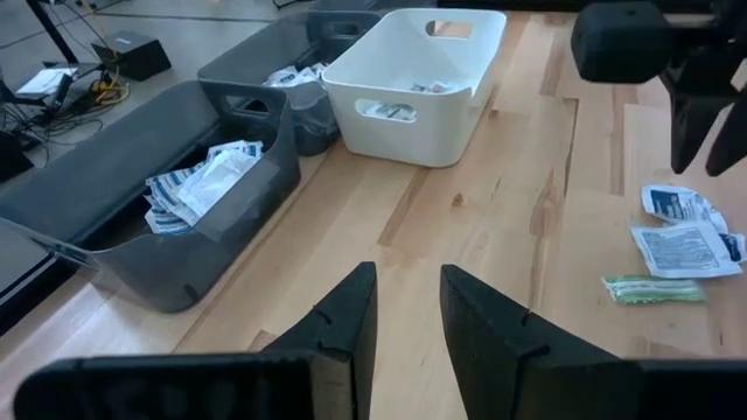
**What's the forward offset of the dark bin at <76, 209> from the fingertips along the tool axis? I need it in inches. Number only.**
7.6

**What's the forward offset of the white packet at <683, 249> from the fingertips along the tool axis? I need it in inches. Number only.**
5.5

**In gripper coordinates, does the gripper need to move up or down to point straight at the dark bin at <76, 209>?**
down

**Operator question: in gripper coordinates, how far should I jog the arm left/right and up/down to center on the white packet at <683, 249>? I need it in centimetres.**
right 20.3; down 5.7

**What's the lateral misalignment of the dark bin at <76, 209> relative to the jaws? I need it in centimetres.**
left 25.8

